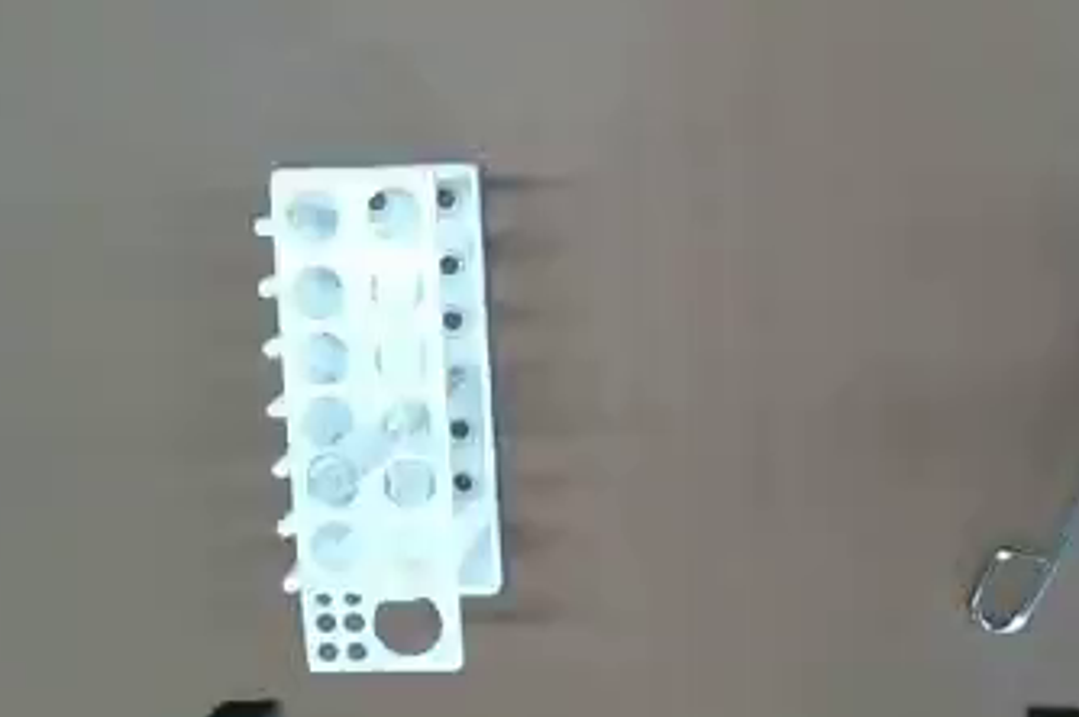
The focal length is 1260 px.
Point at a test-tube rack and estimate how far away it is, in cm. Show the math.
Position in the image: (376, 421)
Opposite edges: (367, 171), (396, 670)
Span in pixels = √((396 - 367)² + (670 - 171)²) = 500 px
Physical span ≈ 21.9 cm
Depth = focal length · physical span / span in pixels = 1260 · 21.9 / 500 = 55.2 cm
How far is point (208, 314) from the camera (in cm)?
63.1
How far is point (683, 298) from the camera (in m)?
0.63
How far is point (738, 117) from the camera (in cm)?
61.3
